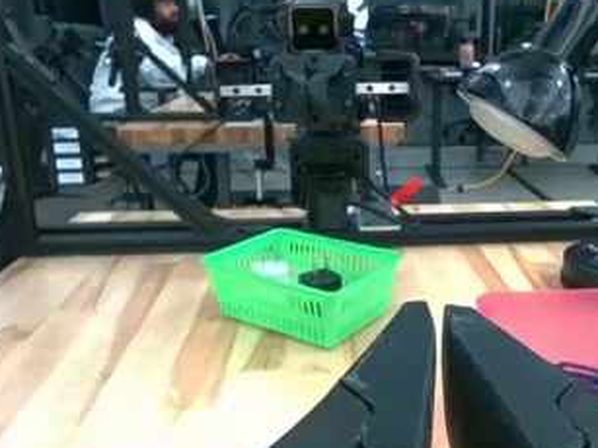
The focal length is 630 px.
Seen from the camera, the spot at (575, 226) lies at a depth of 76cm.
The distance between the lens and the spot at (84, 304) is 65cm.
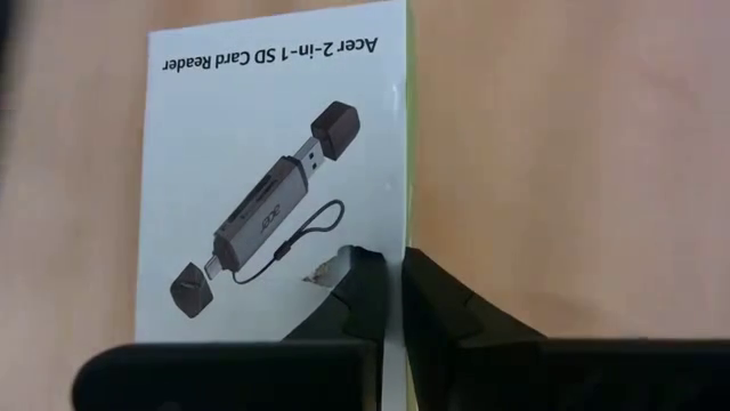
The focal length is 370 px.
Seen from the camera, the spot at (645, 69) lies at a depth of 14cm.
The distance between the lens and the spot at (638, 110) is 14cm.
